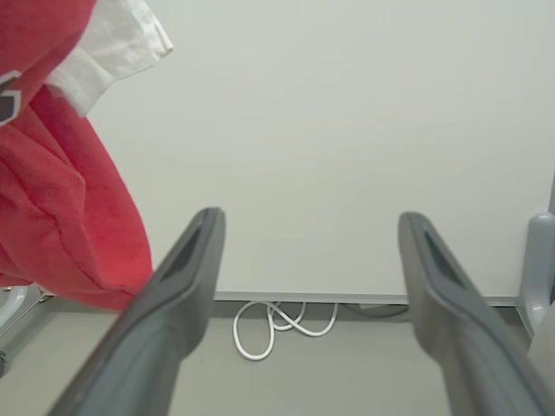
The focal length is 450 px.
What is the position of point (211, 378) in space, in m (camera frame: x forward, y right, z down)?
(0.764, -0.112, 0.290)

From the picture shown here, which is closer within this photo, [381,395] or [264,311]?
[381,395]

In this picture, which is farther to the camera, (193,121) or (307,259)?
(307,259)

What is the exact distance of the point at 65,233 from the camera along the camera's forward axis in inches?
6.07

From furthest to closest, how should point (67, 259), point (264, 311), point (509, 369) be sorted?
1. point (264, 311)
2. point (67, 259)
3. point (509, 369)

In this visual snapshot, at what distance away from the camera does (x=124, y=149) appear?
0.747 m

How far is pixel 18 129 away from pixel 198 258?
0.310ft

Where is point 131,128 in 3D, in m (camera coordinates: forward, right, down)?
(0.728, -0.235, -0.128)

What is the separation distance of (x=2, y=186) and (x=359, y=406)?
0.649 metres

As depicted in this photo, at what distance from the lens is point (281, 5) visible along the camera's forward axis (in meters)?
0.594

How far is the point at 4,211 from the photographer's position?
0.489ft

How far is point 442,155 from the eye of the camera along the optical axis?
0.641m

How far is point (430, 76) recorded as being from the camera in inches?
23.39

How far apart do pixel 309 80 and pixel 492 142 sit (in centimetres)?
28.1

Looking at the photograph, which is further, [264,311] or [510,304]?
[264,311]

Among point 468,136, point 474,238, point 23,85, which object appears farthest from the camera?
point 474,238

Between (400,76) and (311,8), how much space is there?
0.499 feet

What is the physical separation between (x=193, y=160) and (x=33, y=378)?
19.40 inches

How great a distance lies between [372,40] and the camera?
58.8 centimetres

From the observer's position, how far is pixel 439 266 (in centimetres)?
8.5

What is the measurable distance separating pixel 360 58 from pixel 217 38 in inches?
8.06

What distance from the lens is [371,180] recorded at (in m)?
0.684

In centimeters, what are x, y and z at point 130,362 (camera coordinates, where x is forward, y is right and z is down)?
(7.1, -2.3, 2.4)
